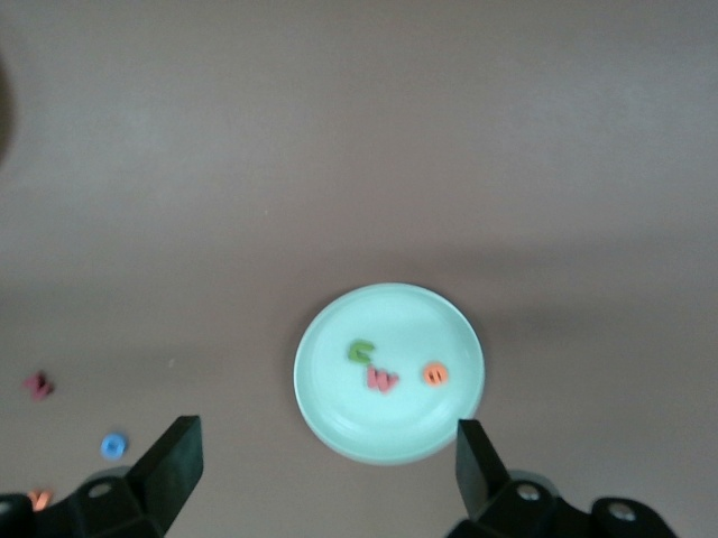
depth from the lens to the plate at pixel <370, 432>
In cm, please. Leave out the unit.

48.0

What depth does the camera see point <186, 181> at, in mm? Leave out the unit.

431

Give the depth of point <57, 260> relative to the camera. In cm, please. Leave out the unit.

44.2

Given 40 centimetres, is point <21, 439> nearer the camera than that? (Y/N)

N

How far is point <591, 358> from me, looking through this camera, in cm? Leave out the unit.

48.1

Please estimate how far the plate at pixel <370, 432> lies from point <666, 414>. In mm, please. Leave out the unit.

344

